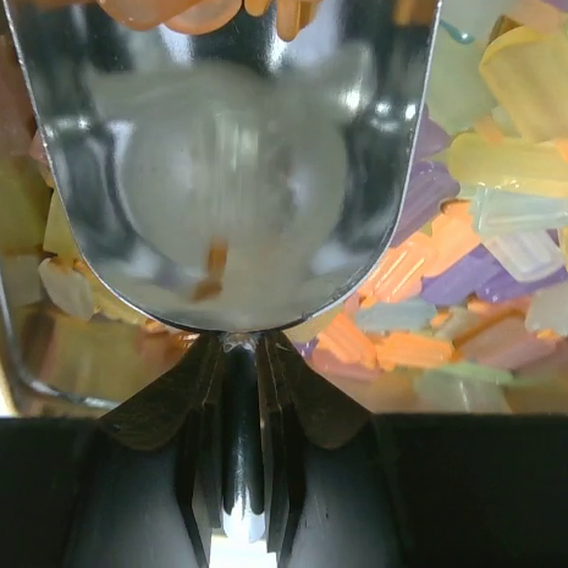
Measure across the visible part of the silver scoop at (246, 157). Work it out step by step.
Real size ≈ 7.7 cm
Edges: (47, 156), (409, 159)
Size in pixels = √((409 − 47)² + (159 − 156)²) = 362 px
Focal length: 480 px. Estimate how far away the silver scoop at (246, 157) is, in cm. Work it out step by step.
Depth = focal length × real size / size in pixels = 480 × 7.7 / 362 = 10.2 cm
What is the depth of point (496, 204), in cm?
11.9
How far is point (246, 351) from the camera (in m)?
0.11
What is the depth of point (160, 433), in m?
0.07
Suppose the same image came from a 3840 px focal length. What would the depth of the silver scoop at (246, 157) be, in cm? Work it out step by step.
Depth = focal length × real size / size in pixels = 3840 × 7.7 / 362 = 81.7 cm
